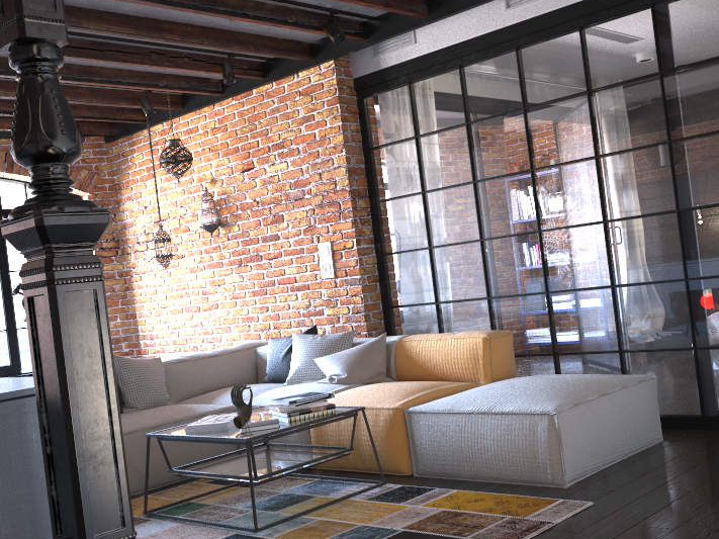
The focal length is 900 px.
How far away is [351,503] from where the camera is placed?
13.5 feet

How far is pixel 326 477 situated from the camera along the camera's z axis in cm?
463

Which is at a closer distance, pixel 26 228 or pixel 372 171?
pixel 26 228

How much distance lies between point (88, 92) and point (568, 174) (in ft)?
12.0

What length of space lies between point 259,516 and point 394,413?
2.98 feet

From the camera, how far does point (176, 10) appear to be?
5259 mm

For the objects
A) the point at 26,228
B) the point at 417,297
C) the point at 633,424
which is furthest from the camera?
the point at 417,297

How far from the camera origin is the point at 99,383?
2.16m

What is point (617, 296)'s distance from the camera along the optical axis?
516 centimetres

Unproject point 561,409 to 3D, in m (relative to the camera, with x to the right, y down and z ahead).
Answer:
(0.90, 0.62, 4.02)

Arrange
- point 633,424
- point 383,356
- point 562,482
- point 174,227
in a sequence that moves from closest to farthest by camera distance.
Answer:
point 562,482
point 633,424
point 383,356
point 174,227

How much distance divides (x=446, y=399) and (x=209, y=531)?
137 cm

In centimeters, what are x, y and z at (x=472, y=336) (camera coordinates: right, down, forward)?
(66, 39, 523)

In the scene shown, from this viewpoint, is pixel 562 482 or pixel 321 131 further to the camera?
pixel 321 131

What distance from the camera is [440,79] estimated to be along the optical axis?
5.89m

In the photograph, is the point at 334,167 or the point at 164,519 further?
the point at 334,167

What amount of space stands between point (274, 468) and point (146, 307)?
4169mm

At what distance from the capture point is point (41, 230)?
207 cm

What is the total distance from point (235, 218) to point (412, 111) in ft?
5.95

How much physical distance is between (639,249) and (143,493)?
10.1ft

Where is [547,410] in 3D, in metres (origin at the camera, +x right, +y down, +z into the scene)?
(0.84, 0.63, 4.02)

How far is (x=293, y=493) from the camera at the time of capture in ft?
14.6

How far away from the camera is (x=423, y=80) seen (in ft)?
19.6
